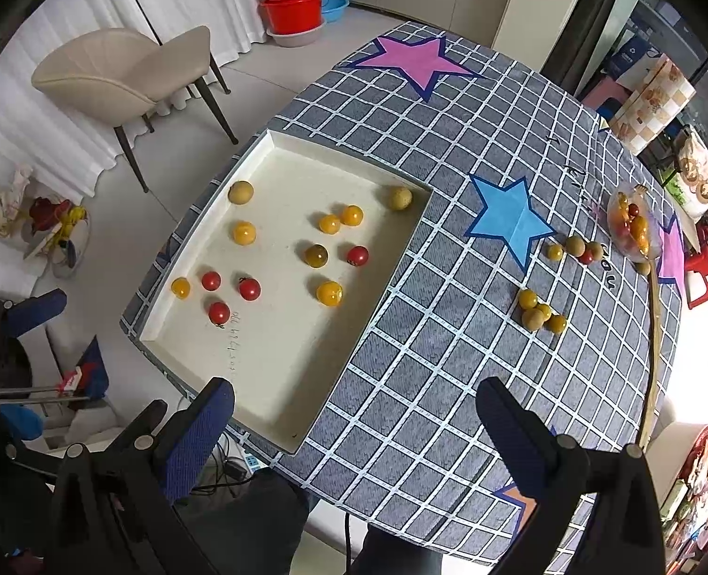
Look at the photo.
distance camera the surface at 201,294
[A] 28.5 centimeters [B] 43.0 centimeters [C] 18.8 centimeters [D] 65.1 centimeters
A
distance camera the surface at 283,350
[A] 27.2 centimeters [B] 18.8 centimeters
A
distance camera the surface at 435,324
[A] 54.9 centimeters [B] 27.8 centimeters
B
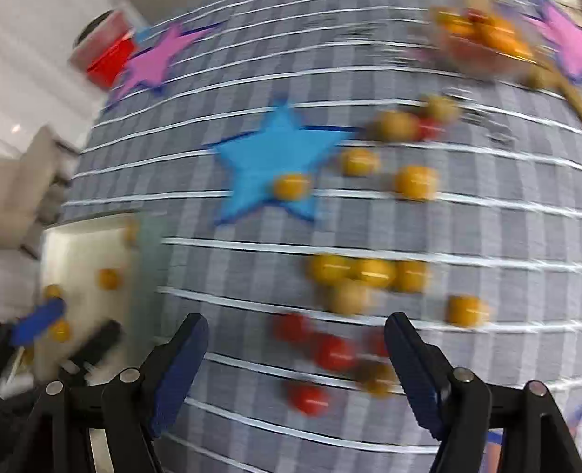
distance camera the surface at 405,282
[A] 8.6 centimeters [B] 4.7 centimeters [C] 28.4 centimeters [D] 15.6 centimeters
D
distance camera the surface at 329,176
[A] 40.8 centimeters [B] 20.6 centimeters
B
distance camera the surface at 351,66
[A] 23.0 centimeters [B] 43.9 centimeters
A
